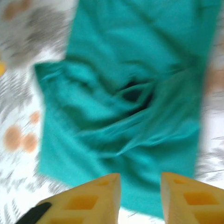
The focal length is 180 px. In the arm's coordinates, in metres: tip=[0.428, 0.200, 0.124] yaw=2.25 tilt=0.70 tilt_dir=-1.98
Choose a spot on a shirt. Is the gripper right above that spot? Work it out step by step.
Shirt: at (133, 93)
Where the gripper would land: (176, 161)
Error right in the image: about -0.043 m
Error up in the image: about 0.074 m
Image right, in the arm's axes = (cos(yaw), sin(yaw)) = (cos(2.25), sin(2.25)) = (-0.628, 0.778)
Image up, in the arm's axes = (-sin(yaw), cos(yaw)) = (-0.778, -0.628)
Move = error right * image right + error up * image up = -0.043 * (-0.628, 0.778) + 0.074 * (-0.778, -0.628) = (-0.031, -0.080) m
Goal = tip + move = (0.428, 0.200) + (-0.031, -0.080) = (0.397, 0.120) m
Length of the move = sqrt((-0.031)^2 + (-0.080)^2) = 0.086 m
Lined up (within 0.02 m)? 0.086 >= 0.02, so no
